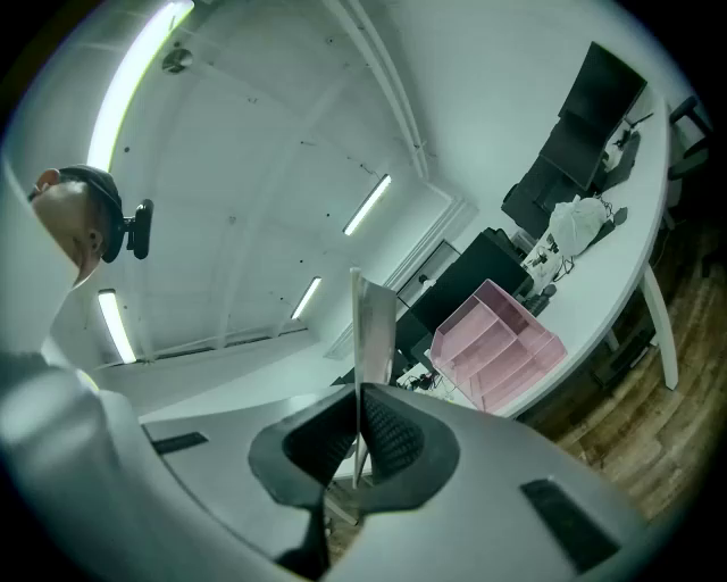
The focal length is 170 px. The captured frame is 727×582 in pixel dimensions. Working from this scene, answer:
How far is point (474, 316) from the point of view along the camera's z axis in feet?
1.974

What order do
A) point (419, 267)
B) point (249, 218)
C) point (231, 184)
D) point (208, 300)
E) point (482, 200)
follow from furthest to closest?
1. point (419, 267)
2. point (482, 200)
3. point (208, 300)
4. point (249, 218)
5. point (231, 184)

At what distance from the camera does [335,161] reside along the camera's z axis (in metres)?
2.088

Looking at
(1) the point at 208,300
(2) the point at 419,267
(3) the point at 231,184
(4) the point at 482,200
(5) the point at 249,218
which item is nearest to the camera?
(3) the point at 231,184

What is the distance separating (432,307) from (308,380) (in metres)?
3.663

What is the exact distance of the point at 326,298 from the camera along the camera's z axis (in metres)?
4.294

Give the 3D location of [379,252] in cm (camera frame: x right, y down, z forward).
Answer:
(34.1, -89.9, 361.0)

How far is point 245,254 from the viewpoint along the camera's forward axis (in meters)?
2.142

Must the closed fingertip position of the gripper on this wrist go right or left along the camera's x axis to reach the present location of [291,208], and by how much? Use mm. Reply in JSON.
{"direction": "left", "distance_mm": 1032}

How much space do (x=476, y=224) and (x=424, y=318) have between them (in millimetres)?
3318

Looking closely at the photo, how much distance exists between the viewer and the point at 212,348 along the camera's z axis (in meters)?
2.717

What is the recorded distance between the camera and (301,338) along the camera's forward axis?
438.0cm

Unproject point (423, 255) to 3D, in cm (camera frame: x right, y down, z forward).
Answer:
(121.1, -81.4, 337.3)

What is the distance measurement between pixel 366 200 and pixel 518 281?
2341mm

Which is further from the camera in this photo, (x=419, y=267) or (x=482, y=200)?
(x=419, y=267)

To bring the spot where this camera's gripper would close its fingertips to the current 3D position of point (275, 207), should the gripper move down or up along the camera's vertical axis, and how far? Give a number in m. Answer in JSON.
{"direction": "up", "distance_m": 1.227}

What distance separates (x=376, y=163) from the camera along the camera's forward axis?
2.533 metres

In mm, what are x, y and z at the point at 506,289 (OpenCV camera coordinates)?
(620, -25, 627)

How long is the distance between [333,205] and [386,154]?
1.327 m

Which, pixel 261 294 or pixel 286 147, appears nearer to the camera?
pixel 286 147

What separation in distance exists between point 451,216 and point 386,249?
149.1 cm

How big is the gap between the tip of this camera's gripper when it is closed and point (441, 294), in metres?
0.760

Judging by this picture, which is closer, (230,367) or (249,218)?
(249,218)

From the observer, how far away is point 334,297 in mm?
4211

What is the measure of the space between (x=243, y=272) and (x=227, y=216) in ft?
3.129

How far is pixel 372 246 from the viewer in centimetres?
365.6

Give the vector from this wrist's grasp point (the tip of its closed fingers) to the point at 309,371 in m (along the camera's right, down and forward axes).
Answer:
(-1.265, 1.727, 3.624)
